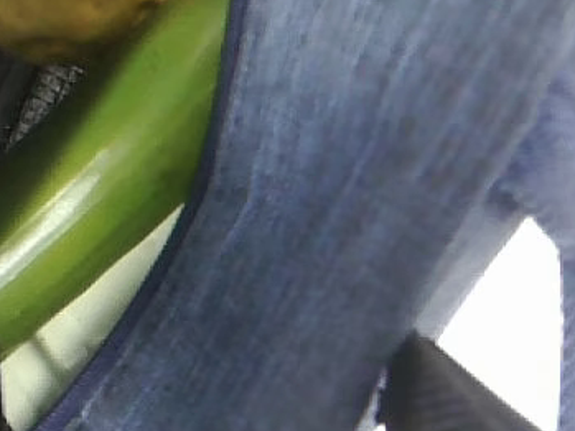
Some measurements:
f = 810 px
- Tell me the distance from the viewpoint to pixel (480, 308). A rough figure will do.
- Pixel (480, 308) sits about 292mm away.
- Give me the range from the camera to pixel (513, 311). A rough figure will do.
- Looks like 291mm.
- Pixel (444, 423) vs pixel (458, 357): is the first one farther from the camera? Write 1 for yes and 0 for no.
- 0
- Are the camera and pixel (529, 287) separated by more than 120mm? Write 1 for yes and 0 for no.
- 1
